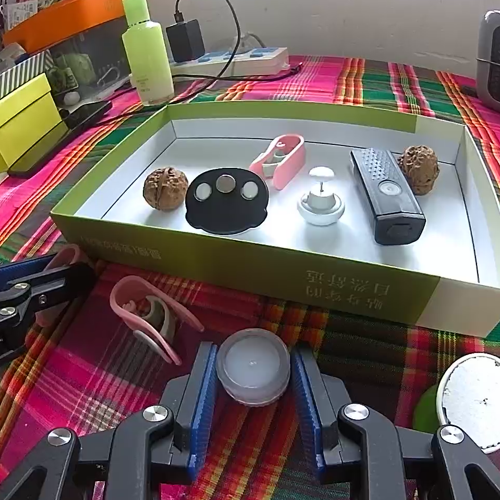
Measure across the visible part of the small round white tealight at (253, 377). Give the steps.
Actual size ≈ 3.0 cm
Endpoints: (251, 328), (255, 407)
Size in pixels = √((255 − 251)² + (407 − 328)²) = 79 px
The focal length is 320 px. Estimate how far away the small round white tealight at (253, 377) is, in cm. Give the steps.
Distance from the camera = focal length × actual size ÷ size in pixels = 320 × 3.0 ÷ 79 = 12.2 cm
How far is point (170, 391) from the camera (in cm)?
9.0
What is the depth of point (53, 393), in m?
0.130
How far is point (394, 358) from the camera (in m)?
0.120
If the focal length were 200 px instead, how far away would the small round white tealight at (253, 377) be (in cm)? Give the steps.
Distance from the camera = focal length × actual size ÷ size in pixels = 200 × 3.0 ÷ 79 = 7.6 cm
